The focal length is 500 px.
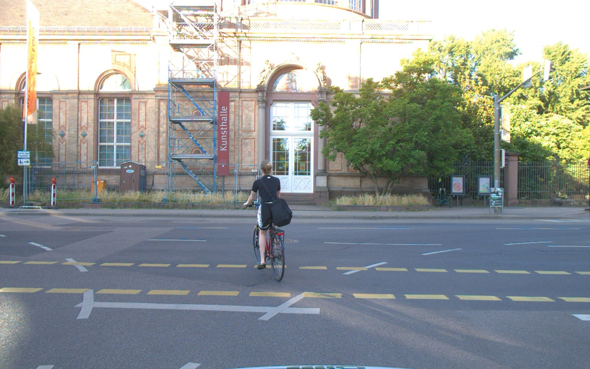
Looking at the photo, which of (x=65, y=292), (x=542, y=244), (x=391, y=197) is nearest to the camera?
(x=65, y=292)

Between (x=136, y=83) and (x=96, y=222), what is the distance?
14008mm

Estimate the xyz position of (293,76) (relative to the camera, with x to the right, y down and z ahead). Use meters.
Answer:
(-0.39, -5.97, 29.70)

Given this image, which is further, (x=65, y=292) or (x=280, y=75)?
(x=280, y=75)

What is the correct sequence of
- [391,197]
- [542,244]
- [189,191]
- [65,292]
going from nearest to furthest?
1. [65,292]
2. [542,244]
3. [391,197]
4. [189,191]

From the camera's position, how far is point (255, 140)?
97.2 ft

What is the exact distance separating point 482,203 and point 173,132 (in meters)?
19.1

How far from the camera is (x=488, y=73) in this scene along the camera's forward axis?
5819 cm

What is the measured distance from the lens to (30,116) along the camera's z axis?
26.3m

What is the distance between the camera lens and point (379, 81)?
2977cm

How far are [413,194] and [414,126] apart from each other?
374cm

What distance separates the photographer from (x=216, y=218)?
71.0ft

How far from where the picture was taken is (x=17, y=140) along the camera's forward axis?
26.4 meters

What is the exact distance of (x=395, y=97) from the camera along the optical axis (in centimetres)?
2971

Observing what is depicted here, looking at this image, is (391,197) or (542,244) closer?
(542,244)

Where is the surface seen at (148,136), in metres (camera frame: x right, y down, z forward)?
(-9.25, -2.64, 30.34)

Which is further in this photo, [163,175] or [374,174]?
[163,175]

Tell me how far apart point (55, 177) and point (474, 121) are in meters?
26.6

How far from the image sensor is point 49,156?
2738 cm

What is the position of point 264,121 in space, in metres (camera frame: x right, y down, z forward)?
(-2.08, -3.39, 29.23)

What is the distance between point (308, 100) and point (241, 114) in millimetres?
4072

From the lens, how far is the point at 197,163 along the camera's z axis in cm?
2546

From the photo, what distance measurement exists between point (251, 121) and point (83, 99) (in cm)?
1058
